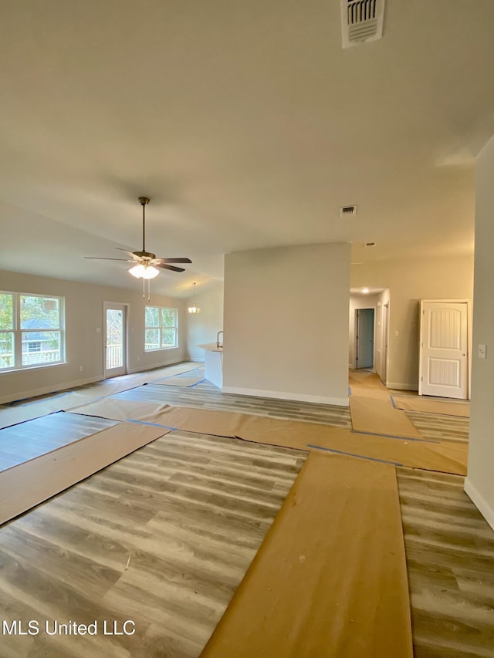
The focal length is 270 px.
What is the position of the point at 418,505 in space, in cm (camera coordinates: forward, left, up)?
(219, -137, -141)

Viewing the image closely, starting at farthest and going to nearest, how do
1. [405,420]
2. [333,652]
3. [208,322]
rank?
[208,322]
[405,420]
[333,652]

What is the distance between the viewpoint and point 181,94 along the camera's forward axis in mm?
1676

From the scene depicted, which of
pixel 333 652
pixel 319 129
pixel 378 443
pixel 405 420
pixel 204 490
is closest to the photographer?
pixel 333 652

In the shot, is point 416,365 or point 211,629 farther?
point 416,365

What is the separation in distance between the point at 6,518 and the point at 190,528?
1357mm

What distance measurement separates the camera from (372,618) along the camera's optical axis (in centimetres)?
133

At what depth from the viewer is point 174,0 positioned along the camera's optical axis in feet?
3.90

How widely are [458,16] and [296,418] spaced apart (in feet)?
13.1

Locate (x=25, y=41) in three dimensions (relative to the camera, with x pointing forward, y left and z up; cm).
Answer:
(137, 111, 144)

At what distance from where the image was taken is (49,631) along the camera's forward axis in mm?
1281

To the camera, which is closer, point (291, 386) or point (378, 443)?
point (378, 443)

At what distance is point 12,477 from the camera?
8.23 feet

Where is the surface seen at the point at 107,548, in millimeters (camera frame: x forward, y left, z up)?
(1746, 889, -1403)

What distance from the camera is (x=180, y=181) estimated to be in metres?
2.71

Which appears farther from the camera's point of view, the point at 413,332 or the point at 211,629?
the point at 413,332

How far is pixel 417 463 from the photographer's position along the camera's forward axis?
110 inches

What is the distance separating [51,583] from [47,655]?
40 cm

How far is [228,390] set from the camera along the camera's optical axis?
5.53 metres

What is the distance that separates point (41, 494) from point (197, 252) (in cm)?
444

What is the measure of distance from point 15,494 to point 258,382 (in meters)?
3.76

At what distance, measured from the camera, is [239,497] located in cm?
227

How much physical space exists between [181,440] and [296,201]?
314cm
